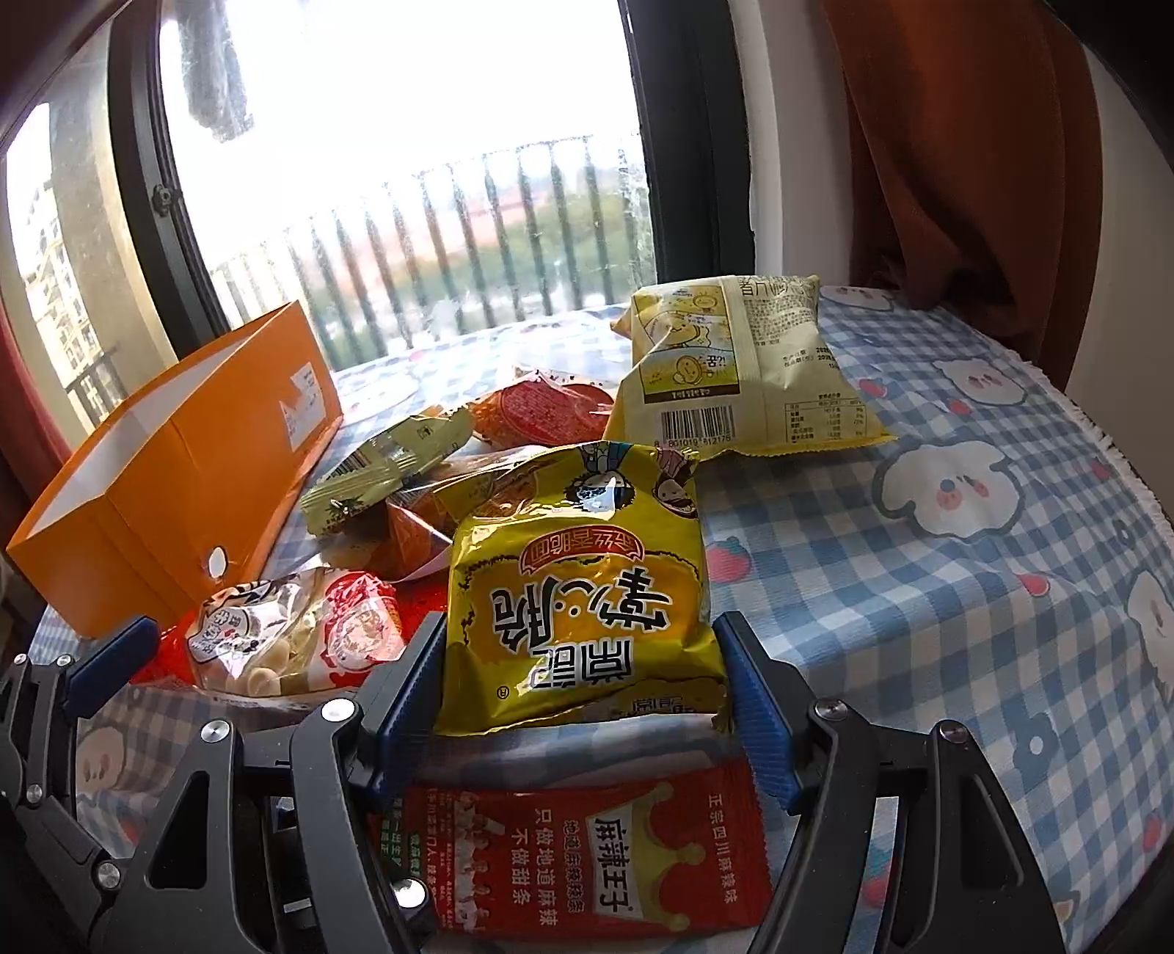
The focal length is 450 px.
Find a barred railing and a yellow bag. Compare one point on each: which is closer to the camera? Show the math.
Barred railing: at (532, 230), depth ≈ 168.8 cm
Yellow bag: at (577, 584), depth ≈ 11.1 cm
Depths: 11.1 < 168.8
Answer: yellow bag
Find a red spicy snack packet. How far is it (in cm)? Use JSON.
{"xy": [670, 856], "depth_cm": 10.3}
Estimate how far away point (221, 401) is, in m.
0.192
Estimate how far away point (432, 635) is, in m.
0.100
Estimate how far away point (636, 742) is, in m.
0.130
